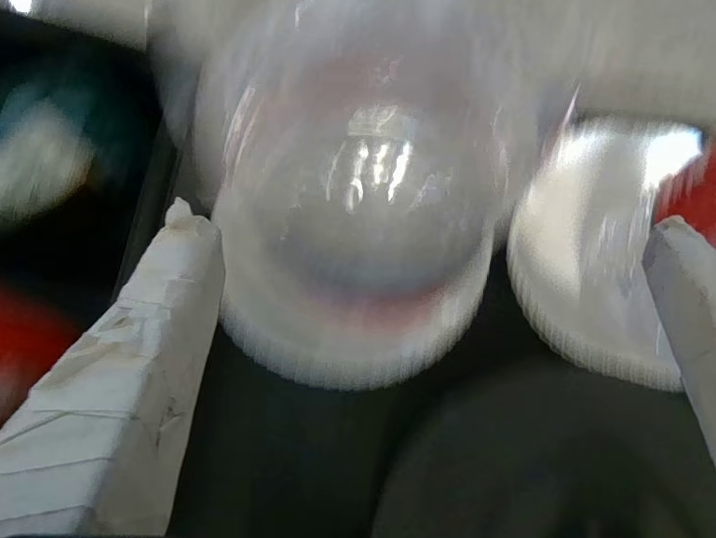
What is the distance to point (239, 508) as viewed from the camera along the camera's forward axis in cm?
18.2

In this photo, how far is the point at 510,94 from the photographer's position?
22.8cm

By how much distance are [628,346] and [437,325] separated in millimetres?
61

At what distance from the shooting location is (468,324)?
0.20 metres

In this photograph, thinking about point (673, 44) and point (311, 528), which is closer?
point (311, 528)

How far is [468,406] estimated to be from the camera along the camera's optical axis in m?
0.18

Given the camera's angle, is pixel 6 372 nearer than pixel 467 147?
Yes

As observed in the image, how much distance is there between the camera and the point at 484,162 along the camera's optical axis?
0.21 meters

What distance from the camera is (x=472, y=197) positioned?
20.9 centimetres

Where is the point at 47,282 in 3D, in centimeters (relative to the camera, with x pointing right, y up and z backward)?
(-8.6, -0.4, -17.0)

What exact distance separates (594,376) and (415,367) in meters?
0.06

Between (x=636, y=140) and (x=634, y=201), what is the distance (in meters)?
0.03

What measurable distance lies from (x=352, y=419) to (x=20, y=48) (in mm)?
143

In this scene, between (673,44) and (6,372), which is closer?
(6,372)

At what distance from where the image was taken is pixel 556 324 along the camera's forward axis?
19.5 cm

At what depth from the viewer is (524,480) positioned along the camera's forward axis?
0.17m

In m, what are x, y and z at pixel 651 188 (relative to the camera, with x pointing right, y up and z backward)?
(0.100, 0.027, -0.199)

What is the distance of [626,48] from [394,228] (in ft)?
0.42

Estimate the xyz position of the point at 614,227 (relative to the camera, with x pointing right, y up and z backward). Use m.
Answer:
(0.086, 0.014, -0.196)

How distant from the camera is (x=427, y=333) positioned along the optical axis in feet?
0.65

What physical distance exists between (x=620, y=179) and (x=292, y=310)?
0.396 feet
